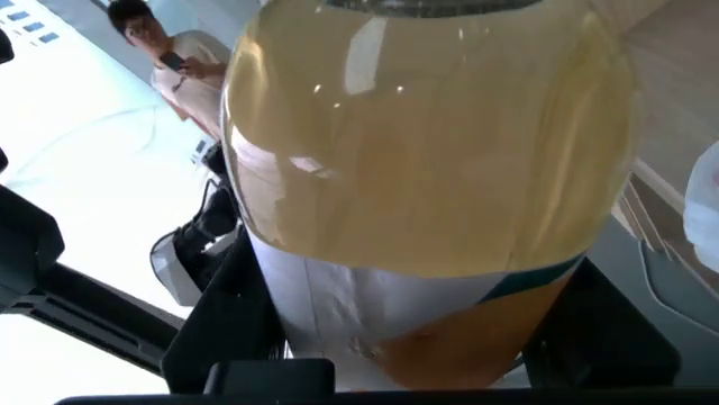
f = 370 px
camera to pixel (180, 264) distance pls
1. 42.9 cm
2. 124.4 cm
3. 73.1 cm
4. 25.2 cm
3
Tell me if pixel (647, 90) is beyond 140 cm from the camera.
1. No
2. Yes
1
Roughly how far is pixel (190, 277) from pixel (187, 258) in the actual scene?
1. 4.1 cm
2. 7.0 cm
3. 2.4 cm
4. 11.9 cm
1
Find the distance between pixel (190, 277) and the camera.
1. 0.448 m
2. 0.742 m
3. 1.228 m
2
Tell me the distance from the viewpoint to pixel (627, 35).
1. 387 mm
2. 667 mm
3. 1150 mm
2
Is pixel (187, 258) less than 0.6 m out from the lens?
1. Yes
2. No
2
